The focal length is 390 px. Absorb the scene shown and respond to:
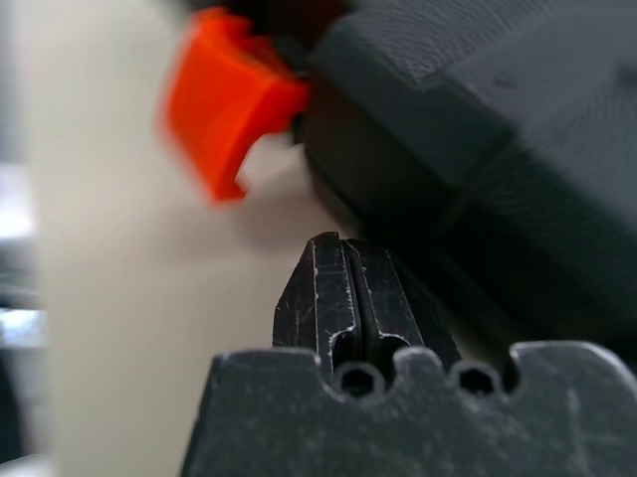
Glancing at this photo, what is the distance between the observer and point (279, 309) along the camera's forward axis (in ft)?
0.223

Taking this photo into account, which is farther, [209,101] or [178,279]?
[178,279]

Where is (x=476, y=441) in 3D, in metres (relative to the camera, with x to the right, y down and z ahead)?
(0.018, 0.023, 0.044)

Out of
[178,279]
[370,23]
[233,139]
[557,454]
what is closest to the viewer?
[557,454]

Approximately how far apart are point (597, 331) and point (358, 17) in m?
0.067

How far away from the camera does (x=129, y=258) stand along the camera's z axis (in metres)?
0.123

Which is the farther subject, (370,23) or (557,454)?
(370,23)

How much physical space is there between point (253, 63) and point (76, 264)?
0.086 m

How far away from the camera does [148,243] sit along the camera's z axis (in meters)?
0.125

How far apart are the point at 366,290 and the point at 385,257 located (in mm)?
11

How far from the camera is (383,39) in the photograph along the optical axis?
65 millimetres

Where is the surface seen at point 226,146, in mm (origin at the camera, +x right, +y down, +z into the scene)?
(-21, -21, 91)

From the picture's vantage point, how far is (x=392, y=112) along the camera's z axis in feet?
0.213

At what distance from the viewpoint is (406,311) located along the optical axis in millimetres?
63

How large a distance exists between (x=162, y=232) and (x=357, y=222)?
0.222ft

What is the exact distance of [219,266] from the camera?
0.119m

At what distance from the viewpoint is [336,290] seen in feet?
0.217

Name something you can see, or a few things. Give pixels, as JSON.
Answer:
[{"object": "case wall", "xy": [479, 139]}, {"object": "latch", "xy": [224, 109]}]
